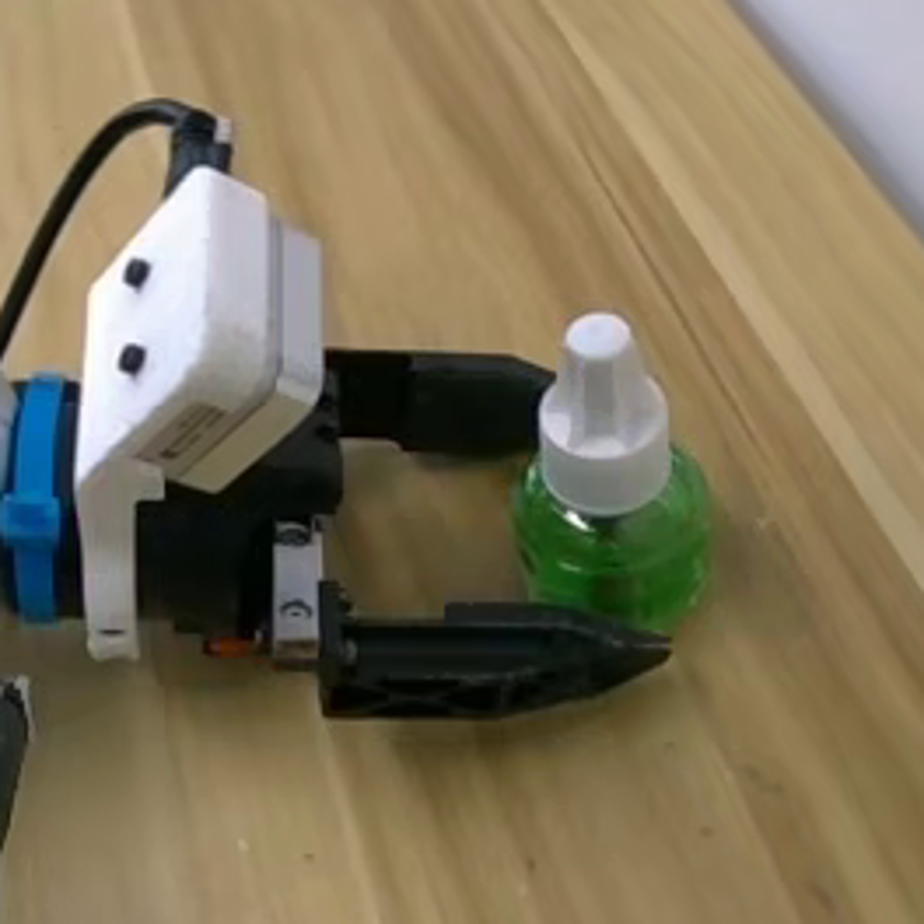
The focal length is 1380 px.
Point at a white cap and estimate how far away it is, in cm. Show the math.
Location: (603, 418)
Endpoints: (605, 316), (605, 516)
Span in pixels = 516 - 316 = 200 px
Real span ≈ 4.3 cm
Distance = focal length × real span / span in pixels = 1380 × 4.3 / 200 = 29.7 cm
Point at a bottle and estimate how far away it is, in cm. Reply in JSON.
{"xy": [610, 502], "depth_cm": 28.8}
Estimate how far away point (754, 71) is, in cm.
41.7
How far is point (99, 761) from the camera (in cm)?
31.9
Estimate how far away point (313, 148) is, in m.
0.432
